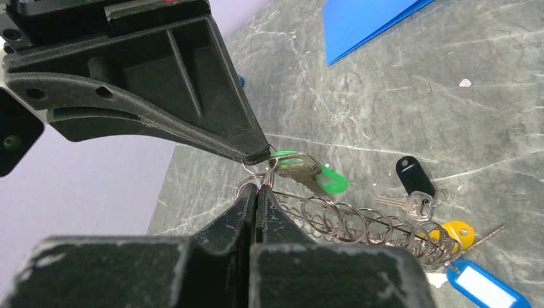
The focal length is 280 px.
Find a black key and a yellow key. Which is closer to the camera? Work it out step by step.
Black key: at (410, 175), depth ≈ 25.3 cm
Yellow key: at (460, 231), depth ≈ 21.0 cm
Depths: 21.0 < 25.3
Closer to the camera: yellow key
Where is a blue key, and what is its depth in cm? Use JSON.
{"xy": [489, 289], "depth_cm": 17.6}
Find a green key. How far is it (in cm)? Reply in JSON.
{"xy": [307, 169], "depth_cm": 15.6}
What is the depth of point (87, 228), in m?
0.556
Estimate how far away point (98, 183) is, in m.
0.585
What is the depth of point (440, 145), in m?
0.250
